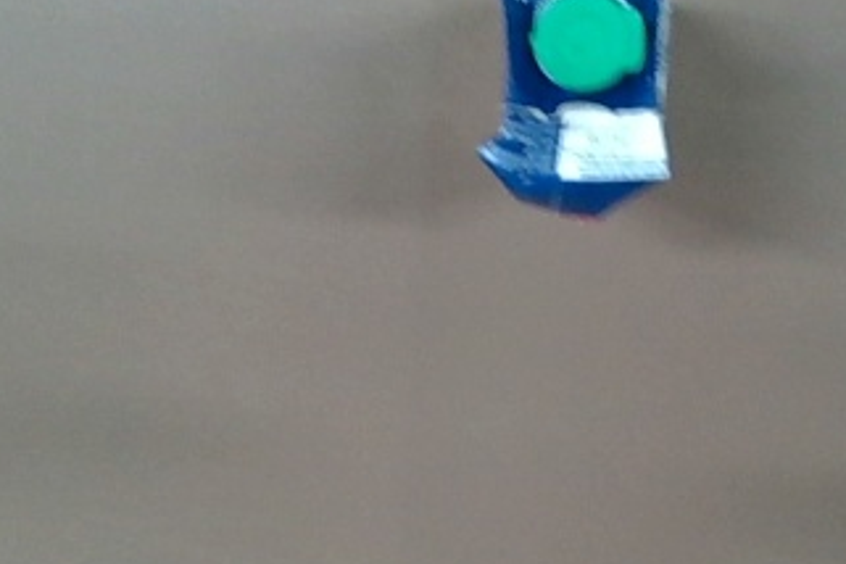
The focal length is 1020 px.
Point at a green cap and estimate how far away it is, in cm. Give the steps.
Pixel: (586, 38)
Edges: (548, 76), (624, 0)
Size in pixels = sqrt((624 - 548)^2 + (76 - 0)^2) = 107 px
True size: about 3.3 cm
Depth = focal length * true size / size in pixels = 1020 * 3.3 / 107 = 31.5 cm
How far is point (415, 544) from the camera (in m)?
0.594
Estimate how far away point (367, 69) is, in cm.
52.4
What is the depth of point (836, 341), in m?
0.532
